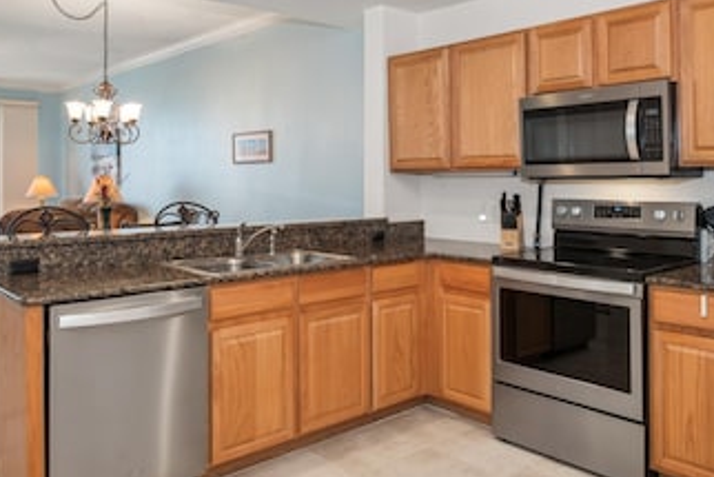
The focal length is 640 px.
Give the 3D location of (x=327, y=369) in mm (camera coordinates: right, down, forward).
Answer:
(-148, 639, 3264)

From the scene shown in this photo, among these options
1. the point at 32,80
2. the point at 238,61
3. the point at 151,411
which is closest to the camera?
the point at 151,411

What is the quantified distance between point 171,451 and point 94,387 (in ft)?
1.48

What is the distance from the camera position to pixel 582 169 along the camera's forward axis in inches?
124

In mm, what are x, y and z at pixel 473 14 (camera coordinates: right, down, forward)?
(733, -1416, 3943)

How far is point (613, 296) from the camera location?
2.77m

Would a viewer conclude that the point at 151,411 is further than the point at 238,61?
No

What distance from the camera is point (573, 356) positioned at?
2.98 meters

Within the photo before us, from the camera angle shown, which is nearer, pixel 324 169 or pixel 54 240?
pixel 54 240

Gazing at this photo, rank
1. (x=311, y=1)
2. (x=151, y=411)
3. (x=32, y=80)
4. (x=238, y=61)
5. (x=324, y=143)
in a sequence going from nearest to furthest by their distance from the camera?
(x=151, y=411) < (x=311, y=1) < (x=324, y=143) < (x=238, y=61) < (x=32, y=80)

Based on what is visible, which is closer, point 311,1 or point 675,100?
point 675,100

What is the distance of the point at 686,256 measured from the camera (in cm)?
307

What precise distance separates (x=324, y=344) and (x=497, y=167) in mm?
1354

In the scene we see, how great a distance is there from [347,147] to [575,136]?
194 cm

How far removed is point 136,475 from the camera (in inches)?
103

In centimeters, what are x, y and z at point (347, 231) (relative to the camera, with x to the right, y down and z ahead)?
(-6, -5, 391)

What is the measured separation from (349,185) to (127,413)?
2551 mm

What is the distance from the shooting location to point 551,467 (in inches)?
120

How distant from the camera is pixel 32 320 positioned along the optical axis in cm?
232

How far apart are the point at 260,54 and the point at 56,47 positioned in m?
2.70

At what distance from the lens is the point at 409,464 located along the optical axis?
3.09m

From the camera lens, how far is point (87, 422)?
247cm

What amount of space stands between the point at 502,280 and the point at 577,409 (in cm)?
67
